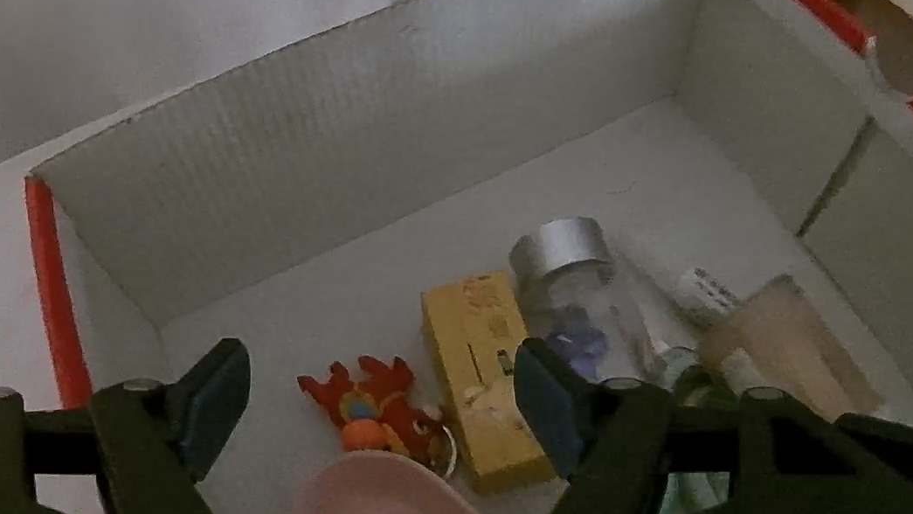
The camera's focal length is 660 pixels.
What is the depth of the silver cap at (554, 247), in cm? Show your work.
True size ~ 3.7 cm
Opposite edges: (509, 256), (605, 239)
Size in the image = sqrt((605 - 509)**2 + (256 - 239)**2) = 97 px
Distance from the camera = focal length * true size / size in the image = 660 * 3.7 / 97 = 25.2 cm
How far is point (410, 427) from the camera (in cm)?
22.0
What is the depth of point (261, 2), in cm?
109.6
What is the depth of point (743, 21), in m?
0.242
